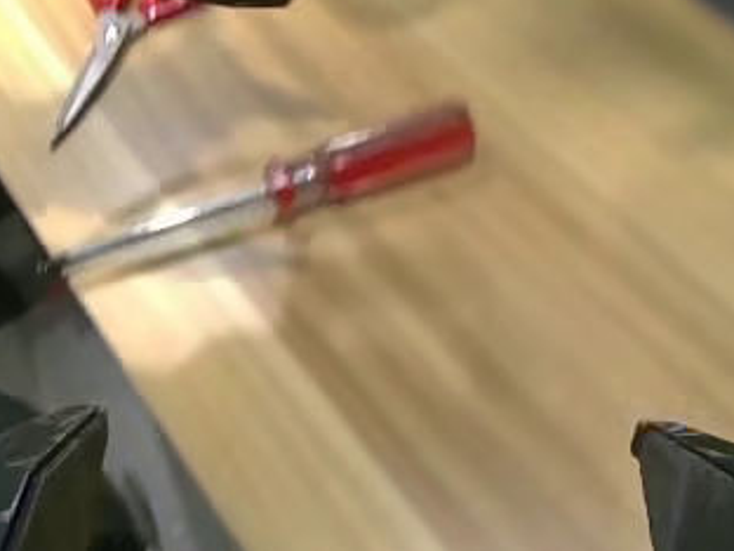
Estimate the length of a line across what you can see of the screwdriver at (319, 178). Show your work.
Real size ≈ 17.9 cm
Edge pixels: (50, 269), (471, 127)
Apparent size = √((471 - 50)² + (269 - 127)²) = 444 px
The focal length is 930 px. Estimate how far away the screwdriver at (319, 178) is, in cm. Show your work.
Distance = focal length × real size / apparent size = 930 × 17.9 / 444 = 37.5 cm
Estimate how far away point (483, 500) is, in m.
0.31
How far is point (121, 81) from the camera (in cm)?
42.4
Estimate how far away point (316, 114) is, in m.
0.40
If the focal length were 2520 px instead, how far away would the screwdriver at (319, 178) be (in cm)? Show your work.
Distance = focal length × real size / apparent size = 2520 × 17.9 / 444 = 101.6 cm
